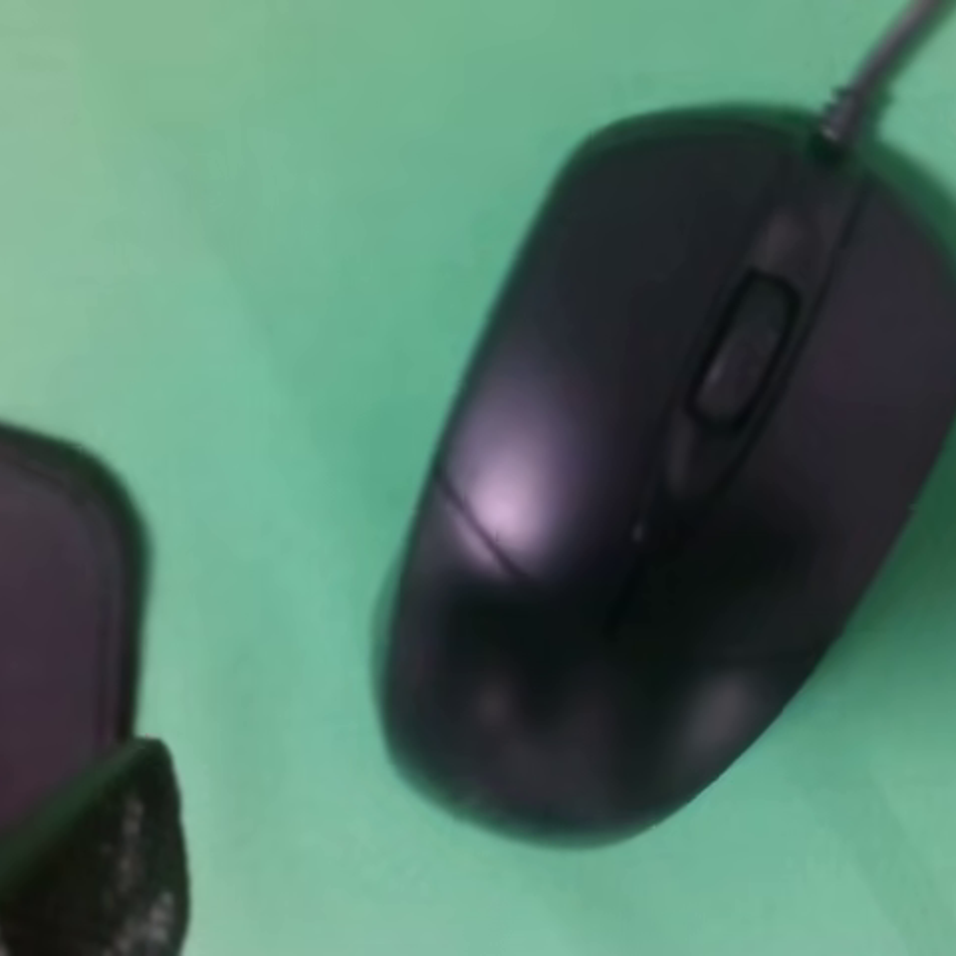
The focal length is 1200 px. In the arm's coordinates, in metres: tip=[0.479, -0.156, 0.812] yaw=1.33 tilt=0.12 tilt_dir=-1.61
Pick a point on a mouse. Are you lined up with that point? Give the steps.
Mouse: pixel (714, 389)
Where the gripper would land: (654, 627)
Offset right in the picture ≈ 0.006 m
Offset up in the picture ≈ 0.028 m
Picture right, in the arm's axes = (cos(yaw), sin(yaw)) = (cos(1.33), sin(1.33)) = (0.238, 0.971)
Picture up, in the arm's axes = (-sin(yaw), cos(yaw)) = (-0.971, 0.238)
Move = offset right × picture right + offset up × picture up = 0.006 × (0.238, 0.971) + 0.028 × (-0.971, 0.238) = (-0.026, 0.012) m
Target = tip + move = (0.479, -0.156) + (-0.026, 0.012) = (0.453, -0.144) m
Distance to move = √((-0.026)² + 0.012²) = 0.029 m
Lined up (within 0.02 m)? 0.029 ≥ 0.02, so no
